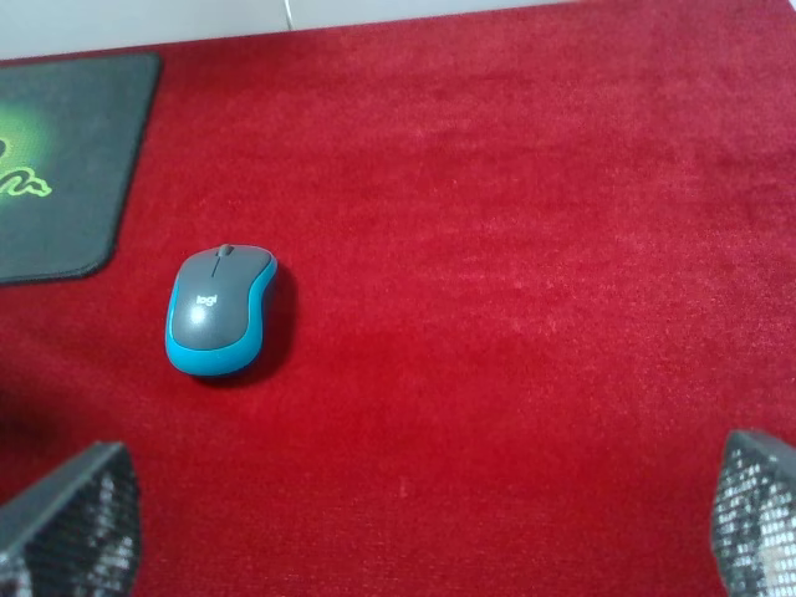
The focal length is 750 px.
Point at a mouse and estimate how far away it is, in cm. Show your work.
Position in the image: (222, 285)
Opposite edges: (170, 301), (263, 318)
Apparent size = √((263 − 170)² + (318 − 301)²) = 95 px
Real size ≈ 5.4 cm
Distance = focal length × real size ÷ apparent size = 750 × 5.4 ÷ 95 = 42.6 cm
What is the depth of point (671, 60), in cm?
56.0
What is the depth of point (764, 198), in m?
0.47
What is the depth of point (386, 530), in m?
0.36
